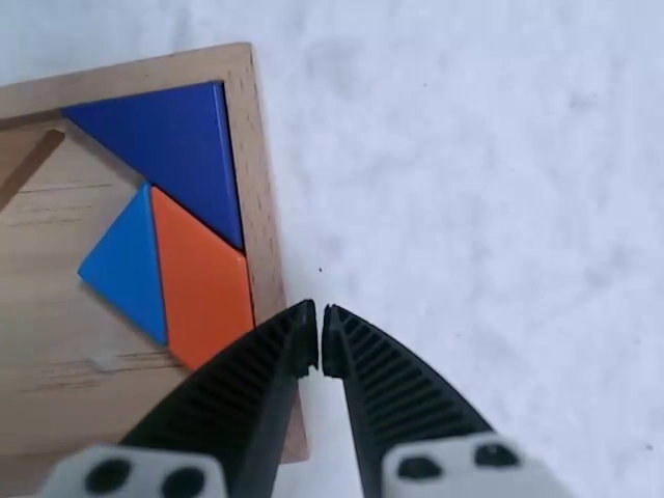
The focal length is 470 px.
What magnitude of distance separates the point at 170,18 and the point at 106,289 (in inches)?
3.33

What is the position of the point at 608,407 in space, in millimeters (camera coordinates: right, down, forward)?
(77, 46, 136)

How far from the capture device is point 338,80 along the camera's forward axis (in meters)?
0.141

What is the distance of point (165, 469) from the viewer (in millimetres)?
73

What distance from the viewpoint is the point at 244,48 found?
0.134m

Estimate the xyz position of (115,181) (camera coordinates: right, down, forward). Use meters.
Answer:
(-0.069, -0.021, 0.142)

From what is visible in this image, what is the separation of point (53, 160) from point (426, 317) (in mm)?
123

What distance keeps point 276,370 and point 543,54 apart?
4.61 inches

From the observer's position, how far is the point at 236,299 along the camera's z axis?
0.133m

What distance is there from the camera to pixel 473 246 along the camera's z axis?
13.9cm

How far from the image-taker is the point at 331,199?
0.141m

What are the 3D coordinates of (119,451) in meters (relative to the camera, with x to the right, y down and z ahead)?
(-0.036, 0.033, 0.076)

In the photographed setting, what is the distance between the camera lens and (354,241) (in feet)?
0.461

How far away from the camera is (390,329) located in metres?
0.140

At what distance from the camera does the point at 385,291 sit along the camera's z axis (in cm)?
14.0

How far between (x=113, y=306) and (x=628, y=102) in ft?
0.539

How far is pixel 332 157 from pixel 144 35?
69 mm

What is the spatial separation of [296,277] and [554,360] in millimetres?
80
